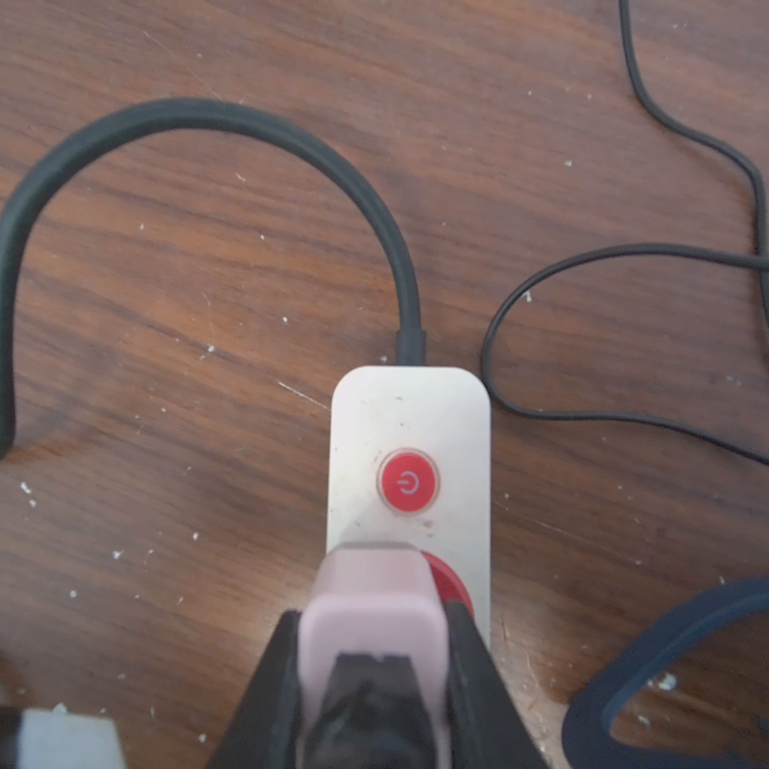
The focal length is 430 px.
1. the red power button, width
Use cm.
Something like 1.3 cm.
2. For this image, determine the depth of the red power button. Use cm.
It's roughly 10.0 cm from the lens.
